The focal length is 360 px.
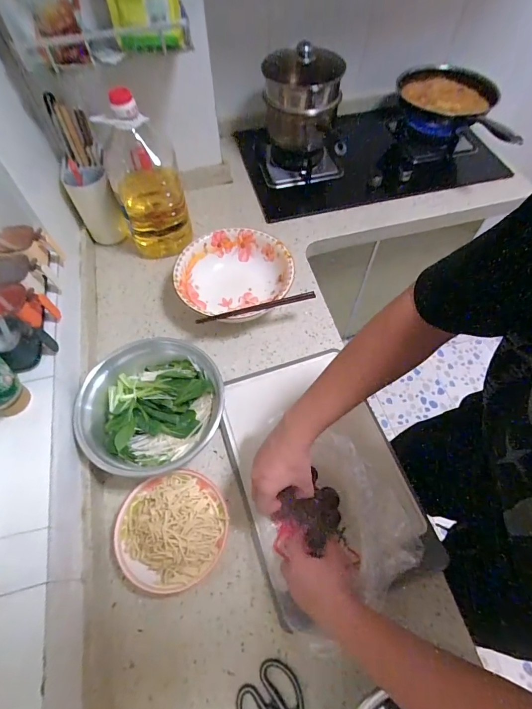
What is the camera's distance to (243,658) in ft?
1.728

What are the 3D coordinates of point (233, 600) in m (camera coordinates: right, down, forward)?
(-0.050, 0.386, 0.564)

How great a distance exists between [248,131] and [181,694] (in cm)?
131.8

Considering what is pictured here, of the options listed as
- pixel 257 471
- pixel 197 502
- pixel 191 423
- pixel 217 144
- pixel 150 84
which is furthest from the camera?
pixel 217 144

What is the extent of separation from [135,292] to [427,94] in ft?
3.355

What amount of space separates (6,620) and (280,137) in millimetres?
1189

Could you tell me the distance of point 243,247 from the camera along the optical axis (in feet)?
2.847

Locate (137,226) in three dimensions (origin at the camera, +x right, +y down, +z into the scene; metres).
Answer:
(-0.300, -0.300, 0.841)

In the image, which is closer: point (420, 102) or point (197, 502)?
point (197, 502)

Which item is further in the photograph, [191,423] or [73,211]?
[73,211]

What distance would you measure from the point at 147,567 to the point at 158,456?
6.78 inches

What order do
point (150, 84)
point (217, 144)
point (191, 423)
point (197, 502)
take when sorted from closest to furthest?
1. point (197, 502)
2. point (191, 423)
3. point (150, 84)
4. point (217, 144)

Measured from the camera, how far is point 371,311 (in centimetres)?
154.5

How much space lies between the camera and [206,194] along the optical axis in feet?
3.351

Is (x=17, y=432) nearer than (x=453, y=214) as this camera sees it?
Yes

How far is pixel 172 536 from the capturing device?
54.7 cm

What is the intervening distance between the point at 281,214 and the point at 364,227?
0.326 m

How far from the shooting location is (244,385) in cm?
74.0

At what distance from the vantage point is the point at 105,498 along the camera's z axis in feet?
2.035

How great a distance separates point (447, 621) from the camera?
543 millimetres

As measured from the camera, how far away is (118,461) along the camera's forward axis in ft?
2.013

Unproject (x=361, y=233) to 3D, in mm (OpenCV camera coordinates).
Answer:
(258, -326, 973)
